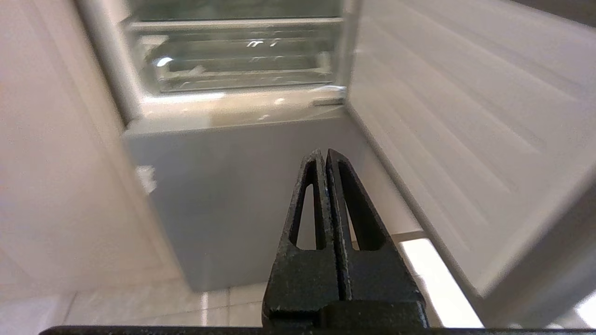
From the viewpoint of this shot, is the surface at (395,205) under 0.64 m away? Write 1 for yes and 0 for no.
0
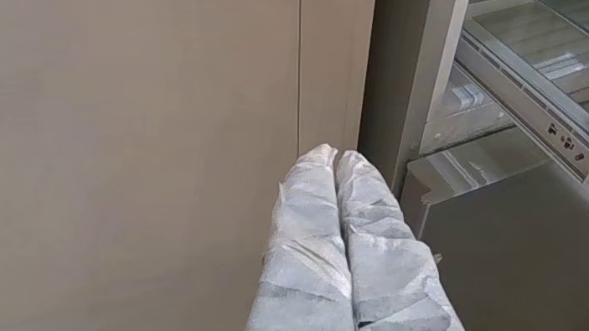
From the viewpoint of this shot, is the surface at (431,22) under 0.73 m away? Write 1 for yes and 0 for no.
1
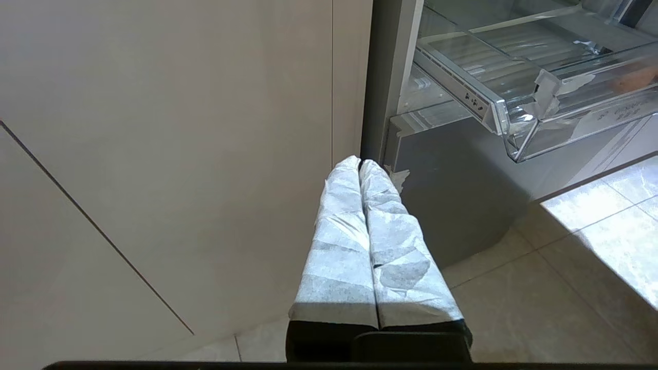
From the viewpoint of this shot, is the beige cabinet panel at pixel (180,154) under 0.4 m away? Write 1 for yes and 0 for no.
0
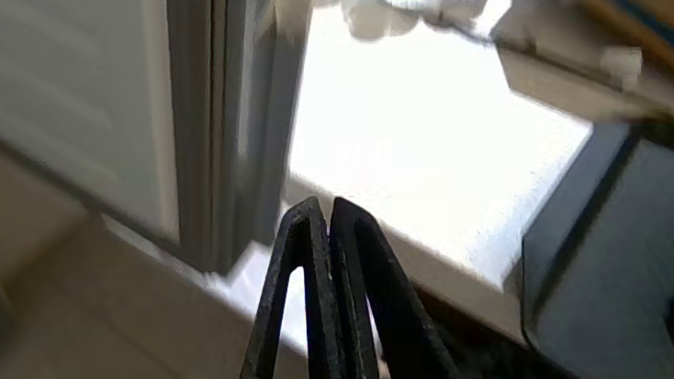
From the viewpoint of this shot, is the surface at (80,169) under 0.2 m away? Write 1 for yes and 0 for no.
0
